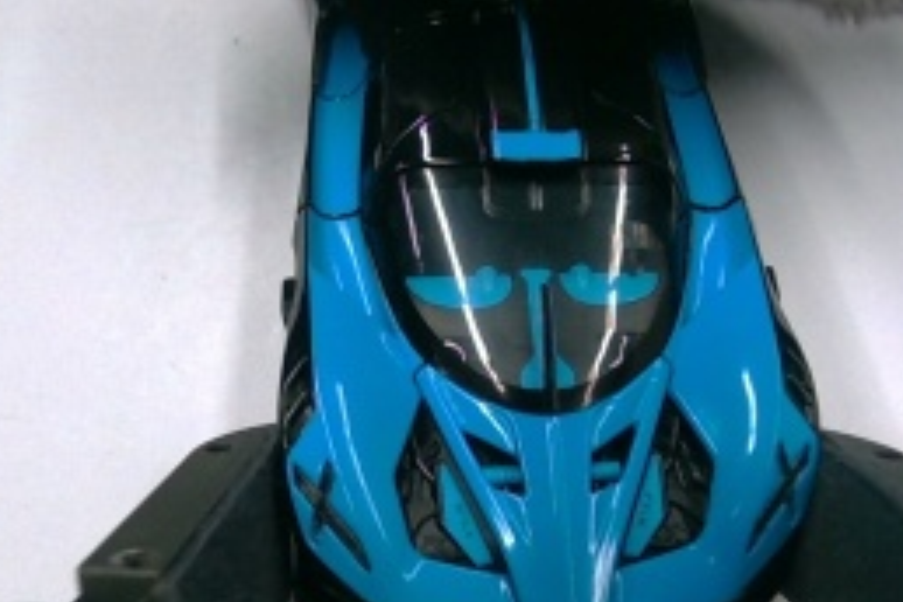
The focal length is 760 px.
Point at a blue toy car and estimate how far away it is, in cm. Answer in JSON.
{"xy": [551, 397], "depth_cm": 8.4}
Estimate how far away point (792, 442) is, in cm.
8.4
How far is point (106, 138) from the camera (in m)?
0.142
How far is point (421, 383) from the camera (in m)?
0.084
